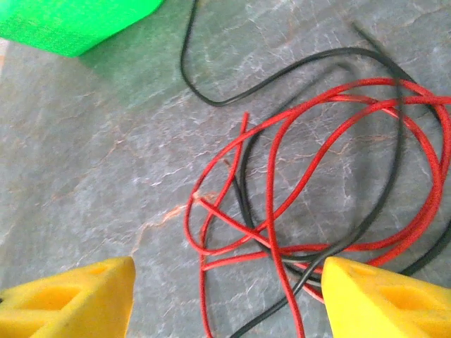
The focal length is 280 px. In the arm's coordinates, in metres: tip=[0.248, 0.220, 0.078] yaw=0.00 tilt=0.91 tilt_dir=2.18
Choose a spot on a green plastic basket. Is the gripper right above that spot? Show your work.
Green plastic basket: at (63, 27)
Spot straight below the gripper: (298, 259)
Error right in the picture ≈ -0.207 m
Error up in the picture ≈ 0.212 m
Picture right, in the arm's axes = (cos(yaw), sin(yaw)) = (cos(0.00), sin(0.00)) = (1.000, 0.000)
Picture up, in the arm's axes = (-sin(yaw), cos(yaw)) = (0.000, 1.000)
Move = error right × picture right + error up × picture up = -0.207 × (1.000, 0.000) + 0.212 × (0.000, 1.000) = (-0.207, 0.212) m
Target = tip + move = (0.248, 0.220) + (-0.207, 0.212) = (0.041, 0.432) m
Distance to move = √((-0.207)² + 0.212²) = 0.296 m
Lined up (within 0.02 m)? 0.296 ≥ 0.02, so no
